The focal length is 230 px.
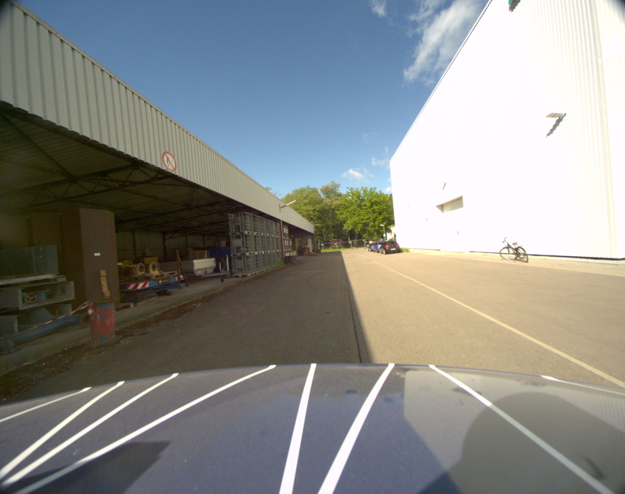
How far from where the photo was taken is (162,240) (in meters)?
25.3

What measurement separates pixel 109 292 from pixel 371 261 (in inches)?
690

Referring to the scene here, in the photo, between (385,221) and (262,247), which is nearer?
(262,247)

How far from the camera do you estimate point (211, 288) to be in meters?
10.1

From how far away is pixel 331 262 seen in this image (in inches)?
775

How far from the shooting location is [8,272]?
494cm

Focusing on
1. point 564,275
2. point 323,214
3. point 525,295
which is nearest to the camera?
point 525,295

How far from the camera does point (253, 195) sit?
44.2 feet

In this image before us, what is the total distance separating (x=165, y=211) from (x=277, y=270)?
9.51 meters

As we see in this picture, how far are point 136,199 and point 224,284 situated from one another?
26.5 ft

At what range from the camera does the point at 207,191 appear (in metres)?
8.83

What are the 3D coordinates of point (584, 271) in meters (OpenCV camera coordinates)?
(9.02, 0.82, 7.57)

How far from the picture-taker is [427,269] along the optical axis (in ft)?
39.1

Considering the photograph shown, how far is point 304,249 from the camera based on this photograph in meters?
37.1

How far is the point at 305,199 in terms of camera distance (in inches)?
2235

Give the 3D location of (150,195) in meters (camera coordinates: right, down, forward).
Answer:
(-9.19, -2.90, 13.20)

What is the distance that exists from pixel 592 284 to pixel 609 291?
0.74 metres

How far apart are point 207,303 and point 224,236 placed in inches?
1321

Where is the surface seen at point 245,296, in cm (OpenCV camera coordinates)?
(-239, 176, 824)

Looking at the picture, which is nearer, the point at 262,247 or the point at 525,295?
the point at 525,295

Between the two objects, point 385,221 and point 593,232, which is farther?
point 385,221

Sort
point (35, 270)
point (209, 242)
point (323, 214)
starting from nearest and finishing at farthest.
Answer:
point (35, 270)
point (209, 242)
point (323, 214)

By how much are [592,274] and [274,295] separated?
10.2 metres
